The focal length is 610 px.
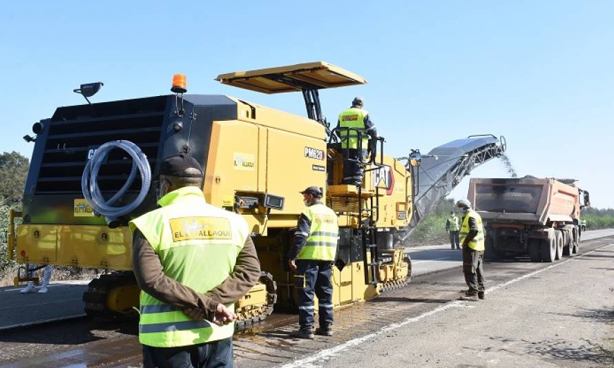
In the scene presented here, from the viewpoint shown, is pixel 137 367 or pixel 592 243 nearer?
pixel 137 367

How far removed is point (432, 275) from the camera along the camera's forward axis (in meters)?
14.6

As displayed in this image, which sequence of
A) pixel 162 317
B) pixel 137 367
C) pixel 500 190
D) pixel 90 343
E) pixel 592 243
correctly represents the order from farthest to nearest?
pixel 592 243
pixel 500 190
pixel 90 343
pixel 137 367
pixel 162 317

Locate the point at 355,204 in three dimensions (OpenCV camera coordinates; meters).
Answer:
(0.76, 0.32, 9.55)

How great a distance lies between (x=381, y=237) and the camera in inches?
428

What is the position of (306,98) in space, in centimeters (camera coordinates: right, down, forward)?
(-1, -140, 988)

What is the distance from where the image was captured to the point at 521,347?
6.64 metres

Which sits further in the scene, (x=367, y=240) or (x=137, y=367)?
(x=367, y=240)

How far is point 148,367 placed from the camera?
9.35 ft

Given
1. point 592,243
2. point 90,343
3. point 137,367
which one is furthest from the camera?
point 592,243

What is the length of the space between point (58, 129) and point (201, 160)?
2275 millimetres

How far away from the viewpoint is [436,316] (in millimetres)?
8547

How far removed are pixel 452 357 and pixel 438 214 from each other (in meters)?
37.3

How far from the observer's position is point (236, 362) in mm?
5848

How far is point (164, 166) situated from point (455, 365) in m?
3.97

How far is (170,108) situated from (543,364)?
4.68 metres

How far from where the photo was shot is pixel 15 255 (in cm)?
804

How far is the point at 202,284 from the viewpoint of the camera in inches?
115

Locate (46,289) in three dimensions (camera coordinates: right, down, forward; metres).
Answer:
(-4.50, 1.83, 10.54)

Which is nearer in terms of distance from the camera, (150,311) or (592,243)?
(150,311)

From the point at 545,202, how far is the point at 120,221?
1479 cm

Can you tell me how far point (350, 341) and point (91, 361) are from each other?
2744 mm

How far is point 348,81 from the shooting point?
31.6 ft
